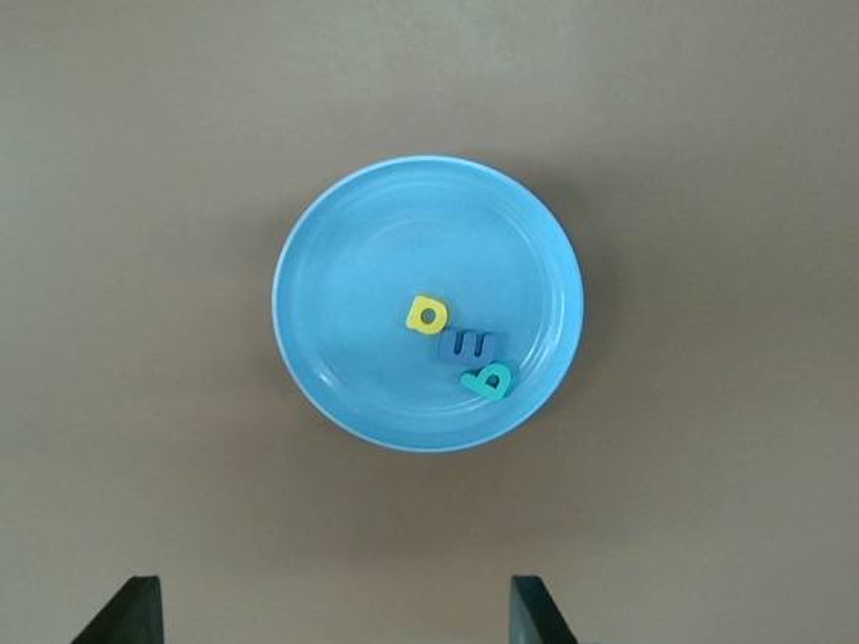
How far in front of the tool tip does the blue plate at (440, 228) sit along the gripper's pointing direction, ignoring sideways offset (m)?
0.221 meters.
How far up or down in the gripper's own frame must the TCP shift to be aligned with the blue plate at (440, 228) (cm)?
Up by 13.0 centimeters.
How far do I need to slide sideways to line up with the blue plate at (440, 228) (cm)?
Right by 5.1 centimeters.
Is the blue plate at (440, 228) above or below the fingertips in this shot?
Above.
